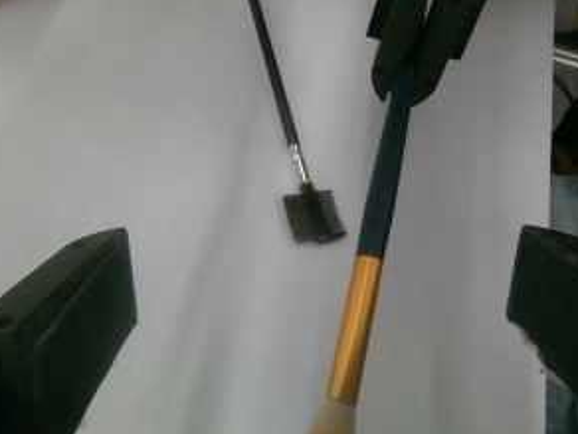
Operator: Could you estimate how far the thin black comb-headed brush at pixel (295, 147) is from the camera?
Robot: 20.7 cm.
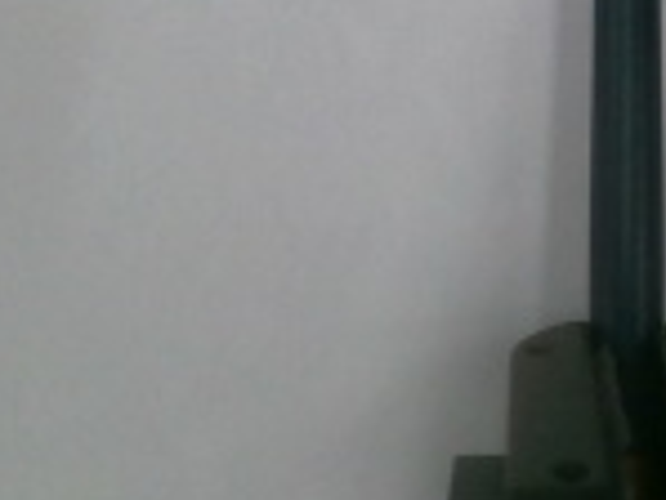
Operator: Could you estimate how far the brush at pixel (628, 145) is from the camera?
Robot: 9.9 cm.
